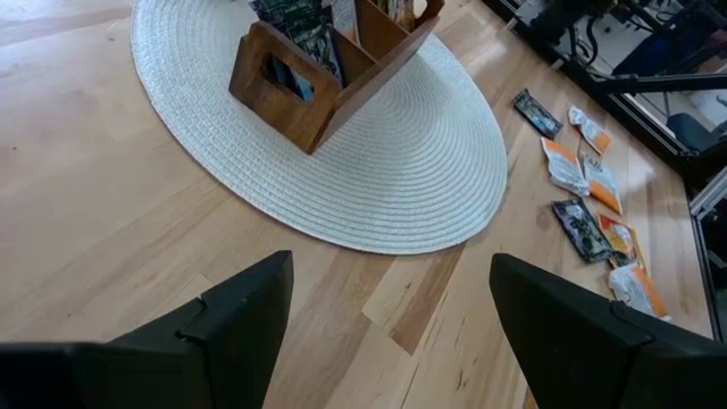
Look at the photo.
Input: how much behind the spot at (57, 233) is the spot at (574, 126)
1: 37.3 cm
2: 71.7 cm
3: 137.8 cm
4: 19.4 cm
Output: 1
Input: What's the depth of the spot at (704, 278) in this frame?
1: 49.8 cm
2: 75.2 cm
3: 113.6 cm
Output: 1
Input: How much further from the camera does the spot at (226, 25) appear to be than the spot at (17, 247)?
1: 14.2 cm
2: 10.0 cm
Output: 1
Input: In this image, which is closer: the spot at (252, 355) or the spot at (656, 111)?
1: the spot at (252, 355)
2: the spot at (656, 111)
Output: 1
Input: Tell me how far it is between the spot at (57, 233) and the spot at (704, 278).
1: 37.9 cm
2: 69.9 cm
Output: 2
